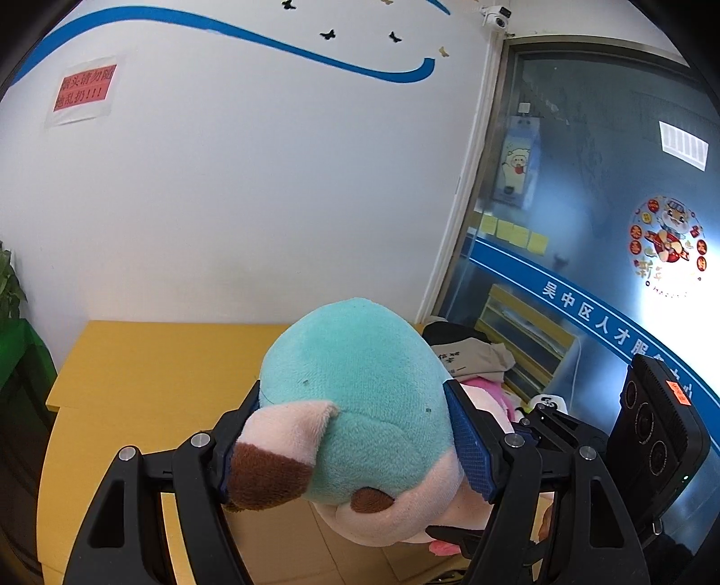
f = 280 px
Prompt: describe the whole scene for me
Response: a black two-fingered gripper is holding a teal and pale pink plush toy with brown patches in front of a yellow surface. behind it is a white wall with a blue stripe, small butterfly shapes and a red sign. on the right there's a glass door with a blue band of chinese writing and a colorful round decal, with some cloth items piled nearby.

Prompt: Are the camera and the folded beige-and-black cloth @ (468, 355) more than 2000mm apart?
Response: No

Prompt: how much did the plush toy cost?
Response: i can't tell the plush toy's price from a photo.

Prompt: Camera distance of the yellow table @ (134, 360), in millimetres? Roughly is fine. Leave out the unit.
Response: 569

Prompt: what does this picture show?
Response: it shows a gripper holding a soft teal and pink plush toy in a room with a yellow table, a white wall and a glass door.

